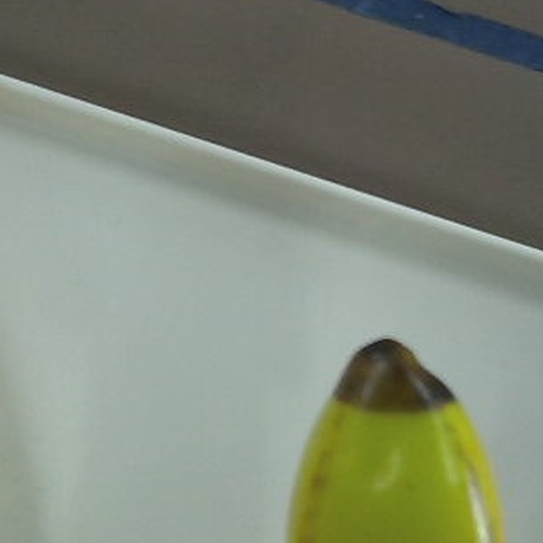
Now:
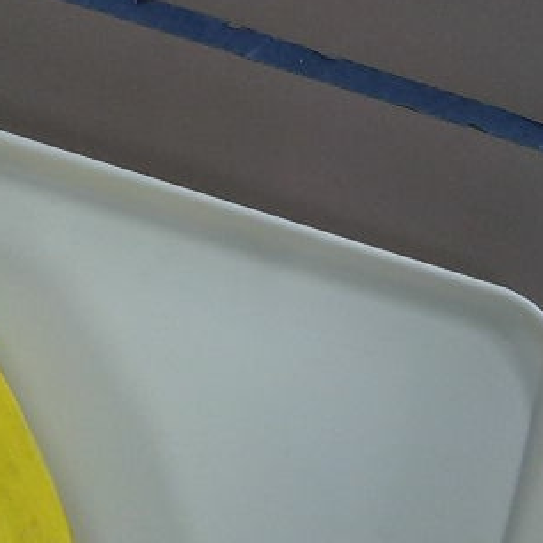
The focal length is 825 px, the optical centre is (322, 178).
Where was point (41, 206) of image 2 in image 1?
[119, 188]
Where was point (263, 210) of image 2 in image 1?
[376, 194]
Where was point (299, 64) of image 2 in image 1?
[418, 21]
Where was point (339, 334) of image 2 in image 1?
[468, 343]
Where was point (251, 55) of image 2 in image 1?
[361, 10]
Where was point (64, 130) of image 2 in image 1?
[144, 98]
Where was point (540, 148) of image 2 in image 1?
out of view
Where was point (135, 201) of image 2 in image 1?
[228, 182]
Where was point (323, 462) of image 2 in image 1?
hidden
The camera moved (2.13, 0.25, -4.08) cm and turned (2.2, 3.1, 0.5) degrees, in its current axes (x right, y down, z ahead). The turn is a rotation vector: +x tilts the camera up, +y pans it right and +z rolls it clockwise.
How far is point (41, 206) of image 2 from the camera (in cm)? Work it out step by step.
In image 1: (119, 188)
Lens distortion: small
Without the rotation = (119, 188) rotated by (-2.2, -3.1, -0.5) degrees = (71, 222)
Parallax in x = 71 - 41 = 30 px
Pixels from centre = 71 - 322 = -251 px
Depth = (focal length × move right - pixels from centre × move ahead) / parallax = (825 × 2.13 - (-251) × (-4.08)) / 30 = (1757.25 - 1024.08) / 30 = 733.17 / 30 = 24.4 cm
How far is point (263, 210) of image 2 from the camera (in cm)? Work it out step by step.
In image 1: (376, 194)
Lens distortion: small
Without the rotation = (376, 194) rotated by (-2.2, -3.1, -0.5) degrees = (332, 225)
Parallax in x = 332 - 263 = 69 px
Pixels from centre = 332 - 322 = 10 px
Depth = (focal length × move right - pixels from centre × move ahead) / parallax = (825 × 2.13 - 10 × (-4.08)) / 69 = (1757.25 - (-40.8)) / 69 = 1798.05 / 69 = 26.1 cm
